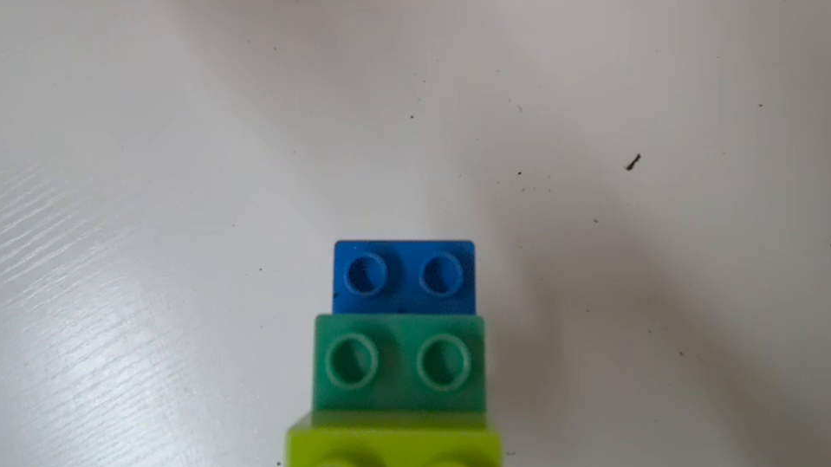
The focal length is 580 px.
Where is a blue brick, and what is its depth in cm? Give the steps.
Location: (412, 277)
Endpoints: (334, 277), (474, 278)
Size in the image = √((474 − 334)² + (278 − 277)²) = 140 px
Real size ≈ 2.8 cm
Distance = focal length × real size ÷ size in the image = 580 × 2.8 ÷ 140 = 11.6 cm
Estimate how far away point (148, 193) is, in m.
0.23
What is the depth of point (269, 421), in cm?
21.6
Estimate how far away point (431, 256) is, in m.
0.12
